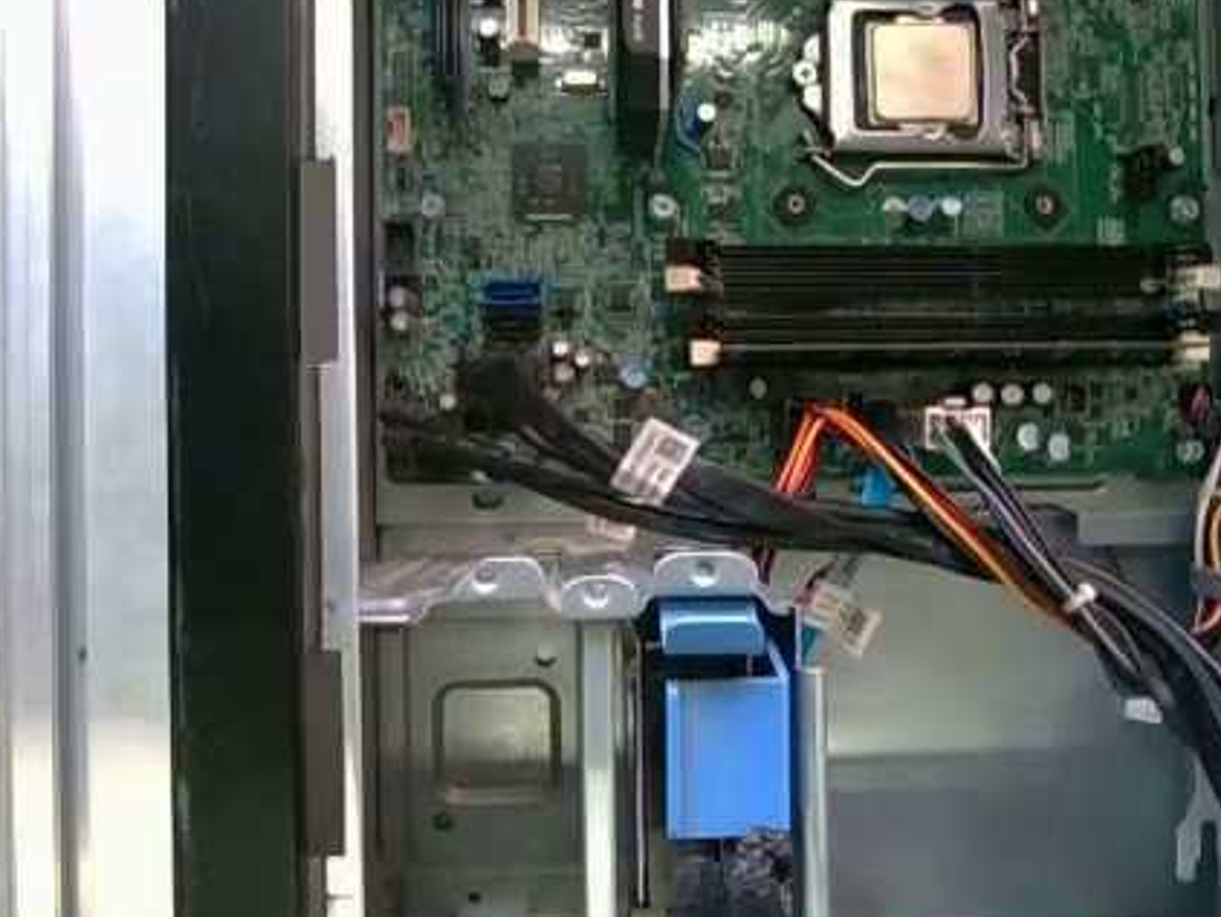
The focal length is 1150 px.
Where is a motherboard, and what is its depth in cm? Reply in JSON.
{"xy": [791, 56], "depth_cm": 33.6}
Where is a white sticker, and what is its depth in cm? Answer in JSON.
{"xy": [664, 446], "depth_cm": 25.9}
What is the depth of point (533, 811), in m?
0.342
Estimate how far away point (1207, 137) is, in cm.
35.0
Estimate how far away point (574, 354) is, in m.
0.322
